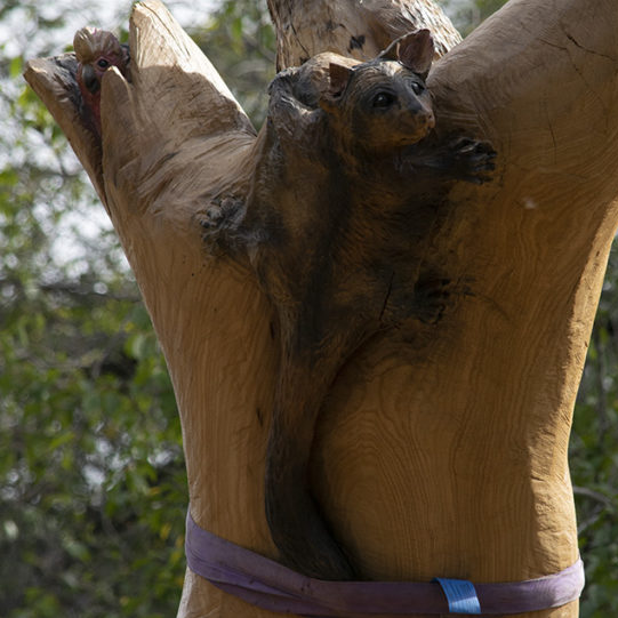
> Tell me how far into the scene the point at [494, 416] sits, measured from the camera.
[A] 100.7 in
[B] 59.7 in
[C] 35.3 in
A
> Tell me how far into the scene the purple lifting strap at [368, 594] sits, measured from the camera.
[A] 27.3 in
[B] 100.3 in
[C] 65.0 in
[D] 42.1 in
B
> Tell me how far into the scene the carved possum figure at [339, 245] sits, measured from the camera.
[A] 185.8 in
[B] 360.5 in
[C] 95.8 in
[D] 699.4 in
C
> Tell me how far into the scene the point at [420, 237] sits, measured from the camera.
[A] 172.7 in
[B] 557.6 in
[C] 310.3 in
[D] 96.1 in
D
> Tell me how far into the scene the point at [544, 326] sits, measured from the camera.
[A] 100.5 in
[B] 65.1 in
A
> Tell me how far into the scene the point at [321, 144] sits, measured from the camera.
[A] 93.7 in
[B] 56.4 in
A
